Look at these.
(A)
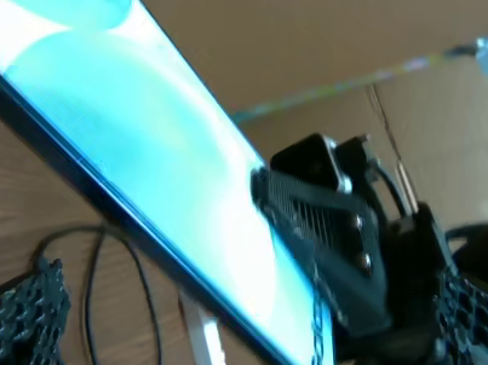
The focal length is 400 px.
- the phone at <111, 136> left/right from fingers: 3.3 cm left
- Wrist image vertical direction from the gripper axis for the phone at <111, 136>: Up
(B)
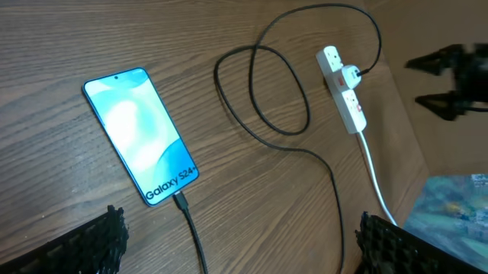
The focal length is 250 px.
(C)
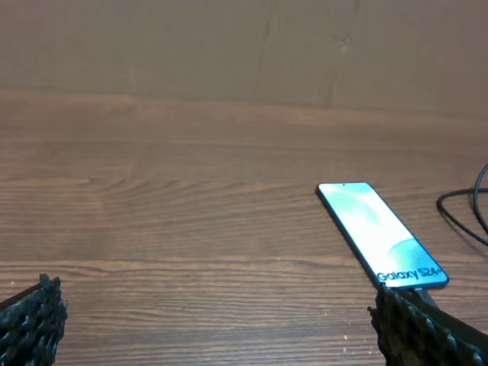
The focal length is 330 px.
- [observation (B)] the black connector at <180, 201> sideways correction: 7.8 cm left
